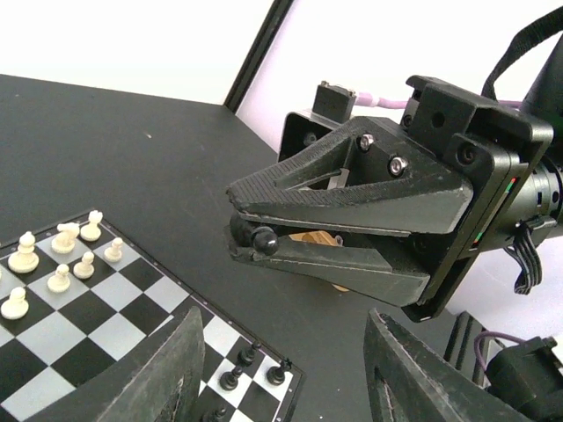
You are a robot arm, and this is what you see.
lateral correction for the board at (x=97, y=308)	left
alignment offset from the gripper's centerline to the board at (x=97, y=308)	6 inches to the left; 5 inches down
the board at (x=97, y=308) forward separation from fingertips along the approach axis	6 inches
